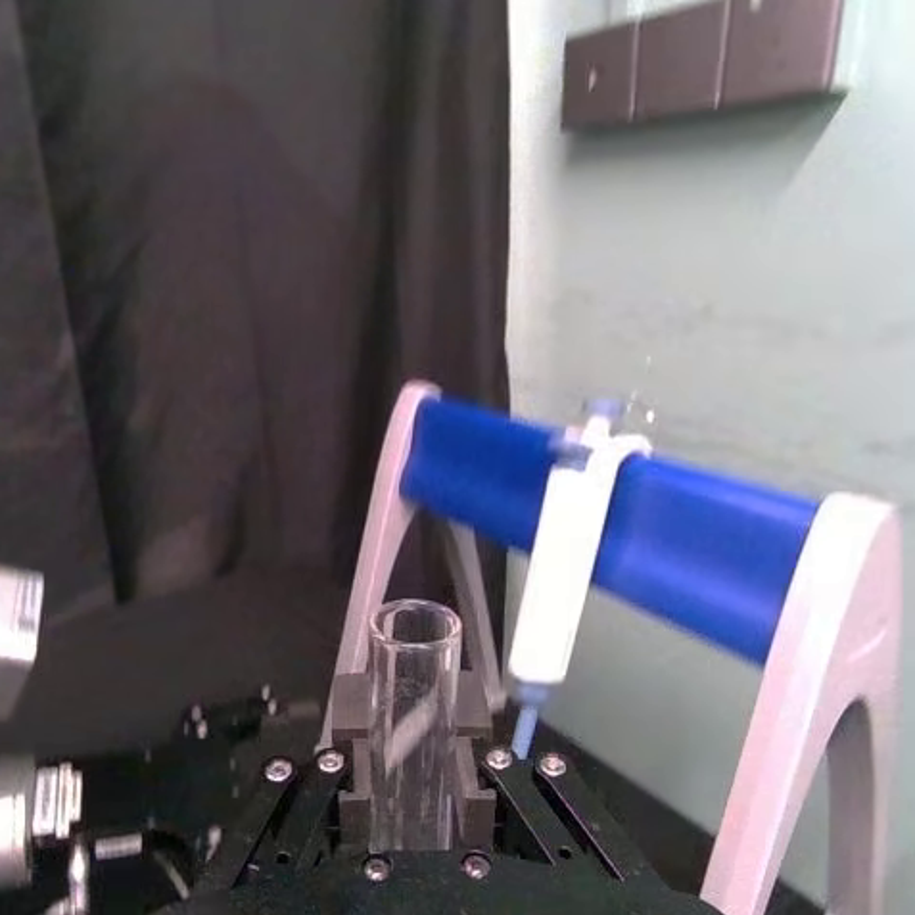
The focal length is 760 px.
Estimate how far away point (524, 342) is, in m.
0.94
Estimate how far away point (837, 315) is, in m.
0.64
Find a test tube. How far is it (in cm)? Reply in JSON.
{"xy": [417, 633], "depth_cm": 15.2}
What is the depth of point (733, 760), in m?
0.82
